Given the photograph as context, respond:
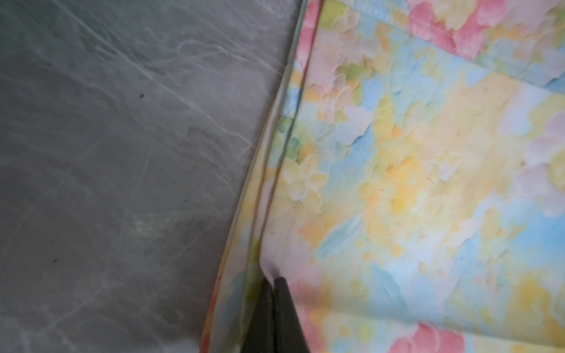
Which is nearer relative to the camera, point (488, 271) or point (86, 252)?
point (86, 252)

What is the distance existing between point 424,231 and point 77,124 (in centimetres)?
15.3

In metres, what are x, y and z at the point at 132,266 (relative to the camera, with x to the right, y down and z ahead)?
(-0.063, 0.035, 0.087)

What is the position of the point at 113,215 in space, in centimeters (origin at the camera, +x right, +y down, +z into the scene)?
(-6.9, 1.5, 8.3)

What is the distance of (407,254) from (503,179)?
0.058 m

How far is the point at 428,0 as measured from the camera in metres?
0.091

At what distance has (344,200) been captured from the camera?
97 millimetres

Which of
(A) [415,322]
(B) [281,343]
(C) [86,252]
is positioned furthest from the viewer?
(A) [415,322]

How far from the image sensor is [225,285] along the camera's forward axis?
0.313 ft

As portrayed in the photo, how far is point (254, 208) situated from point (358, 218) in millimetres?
48

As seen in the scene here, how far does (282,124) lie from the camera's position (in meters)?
0.090

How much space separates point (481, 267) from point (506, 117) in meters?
0.069

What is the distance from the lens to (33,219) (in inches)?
3.03

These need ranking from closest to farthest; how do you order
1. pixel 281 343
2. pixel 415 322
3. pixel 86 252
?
pixel 281 343 → pixel 86 252 → pixel 415 322

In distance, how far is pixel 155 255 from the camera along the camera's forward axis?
88mm

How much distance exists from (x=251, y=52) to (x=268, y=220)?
0.223 ft

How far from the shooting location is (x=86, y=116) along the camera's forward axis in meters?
0.077

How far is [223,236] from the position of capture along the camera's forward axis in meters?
0.094

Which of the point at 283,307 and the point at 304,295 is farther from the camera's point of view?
the point at 304,295

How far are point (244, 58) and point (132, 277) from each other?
9.8 cm

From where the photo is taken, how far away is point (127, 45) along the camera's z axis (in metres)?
0.077

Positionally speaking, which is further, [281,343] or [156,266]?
[156,266]

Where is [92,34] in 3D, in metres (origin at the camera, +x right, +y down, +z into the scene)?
(-0.071, -0.050, 0.074)
